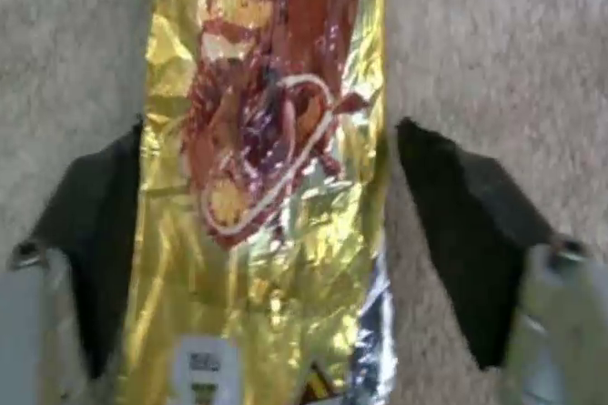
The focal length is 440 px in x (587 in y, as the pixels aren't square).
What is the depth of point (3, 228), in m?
0.12
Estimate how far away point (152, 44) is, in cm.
11.7
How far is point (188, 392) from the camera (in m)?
0.10
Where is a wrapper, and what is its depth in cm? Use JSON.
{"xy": [262, 141], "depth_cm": 11.4}
